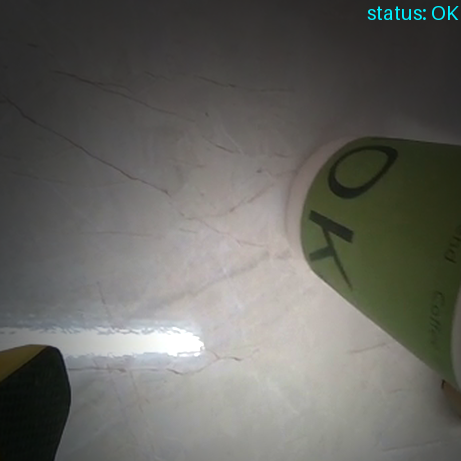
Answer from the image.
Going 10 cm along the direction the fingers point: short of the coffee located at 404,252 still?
No
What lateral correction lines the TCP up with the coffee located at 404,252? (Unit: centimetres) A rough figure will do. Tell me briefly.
About 3 cm right.
